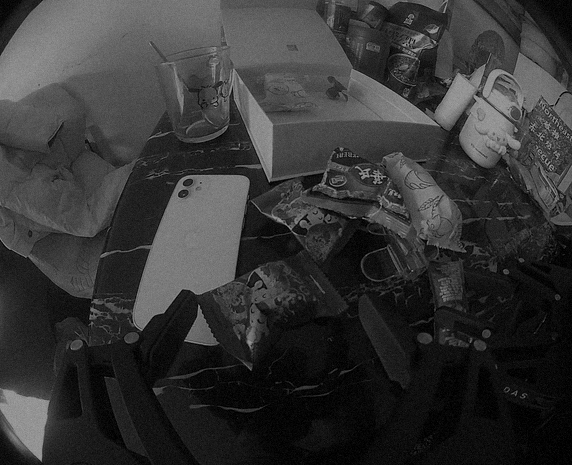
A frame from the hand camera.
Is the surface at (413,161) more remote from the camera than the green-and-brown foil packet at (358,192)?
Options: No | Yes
Yes
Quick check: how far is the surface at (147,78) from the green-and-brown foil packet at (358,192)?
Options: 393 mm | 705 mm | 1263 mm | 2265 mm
705 mm
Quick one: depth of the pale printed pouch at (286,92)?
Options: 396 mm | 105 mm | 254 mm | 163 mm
254 mm
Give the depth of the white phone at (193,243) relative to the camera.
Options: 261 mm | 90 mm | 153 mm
153 mm
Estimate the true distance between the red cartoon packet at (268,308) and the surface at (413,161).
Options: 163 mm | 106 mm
163 mm
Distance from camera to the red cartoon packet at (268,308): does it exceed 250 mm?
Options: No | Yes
No
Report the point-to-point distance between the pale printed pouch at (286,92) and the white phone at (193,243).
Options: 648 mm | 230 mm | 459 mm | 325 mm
230 mm
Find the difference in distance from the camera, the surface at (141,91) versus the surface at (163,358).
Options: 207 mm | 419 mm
419 mm
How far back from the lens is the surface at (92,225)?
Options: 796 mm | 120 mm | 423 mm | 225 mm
423 mm
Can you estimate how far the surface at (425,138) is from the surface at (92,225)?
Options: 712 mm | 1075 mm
712 mm
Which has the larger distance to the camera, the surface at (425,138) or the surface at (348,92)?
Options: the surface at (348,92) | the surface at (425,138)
the surface at (348,92)
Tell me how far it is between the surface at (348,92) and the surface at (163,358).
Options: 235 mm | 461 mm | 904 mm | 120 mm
461 mm
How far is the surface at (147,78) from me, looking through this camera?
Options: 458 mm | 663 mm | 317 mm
458 mm
